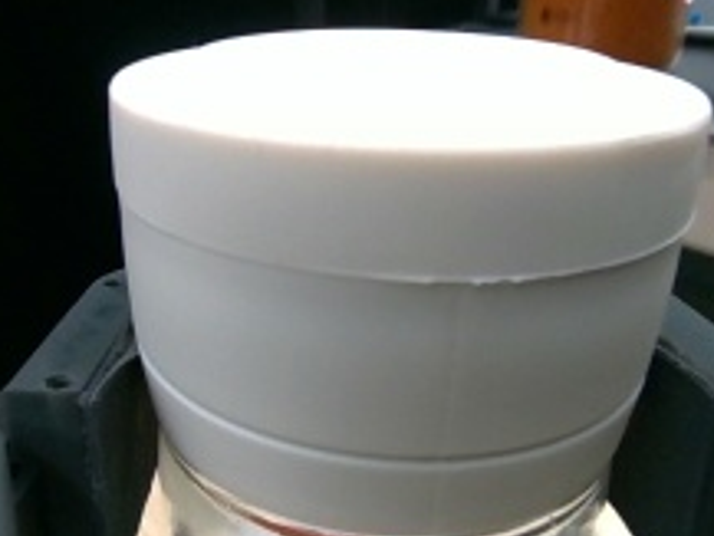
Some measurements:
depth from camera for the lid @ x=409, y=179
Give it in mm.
roughly 50 mm
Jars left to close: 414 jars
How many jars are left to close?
414 jars
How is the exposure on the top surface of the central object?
Overexposed and washed out.
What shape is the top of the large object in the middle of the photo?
Its top is round, appearing as an oval from this angle.
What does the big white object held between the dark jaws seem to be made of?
Its white part seems to be made of plastic.
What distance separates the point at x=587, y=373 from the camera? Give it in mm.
roughly 63 mm
